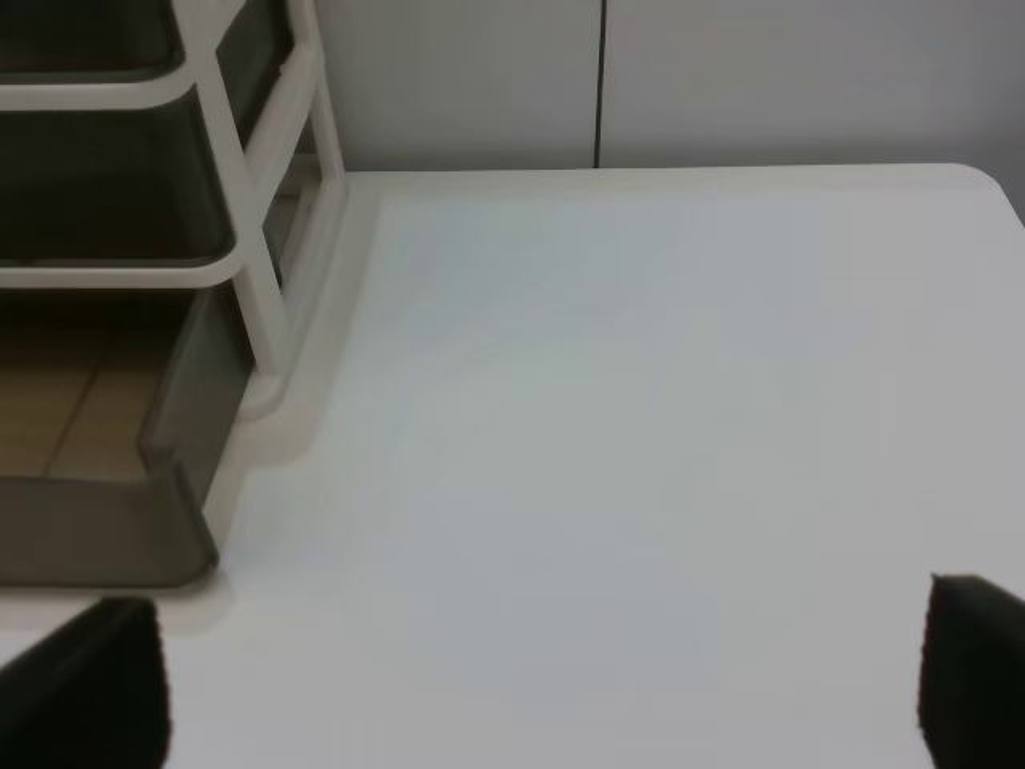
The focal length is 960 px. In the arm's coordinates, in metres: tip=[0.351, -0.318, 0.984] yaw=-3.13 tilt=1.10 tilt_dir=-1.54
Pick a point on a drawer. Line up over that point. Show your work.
Drawer: pixel (90, 425)
Spot straight below the gripper: below the picture
Error right in the picture ≈ -0.228 m
Error up in the picture ≈ 0.258 m
Picture right, in the arm's axes = (cos(yaw), sin(yaw)) = (cos(-3.13), sin(-3.13)) = (-1.000, -0.012)
Picture up, in the arm's axes = (-sin(yaw), cos(yaw)) = (0.012, -1.000)
Move = error right · picture right + error up · picture up = -0.228 · (-1.000, -0.012) + 0.258 · (0.012, -1.000) = (0.231, -0.255) m
Goal = tip + move = (0.351, -0.318) + (0.231, -0.255) = (0.582, -0.573) m
Distance to move = √(0.231² + (-0.255)²) = 0.344 m
Lined up before the move (within 0.02 m)? 0.344 ≥ 0.02, so no
